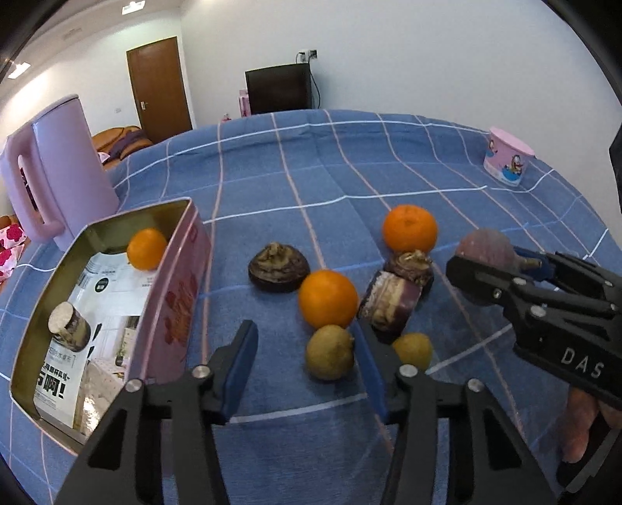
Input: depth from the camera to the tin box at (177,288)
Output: 13.3 centimeters.
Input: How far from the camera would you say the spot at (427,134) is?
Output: 33.3 centimeters.
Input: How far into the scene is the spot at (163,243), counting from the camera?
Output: 17.6 centimeters.
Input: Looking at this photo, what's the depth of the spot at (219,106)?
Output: 242.2 centimeters.
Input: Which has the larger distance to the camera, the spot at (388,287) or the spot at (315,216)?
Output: The spot at (315,216).
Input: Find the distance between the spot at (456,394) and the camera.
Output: 6.1 centimeters.
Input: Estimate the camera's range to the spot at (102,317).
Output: 14.5 centimeters.
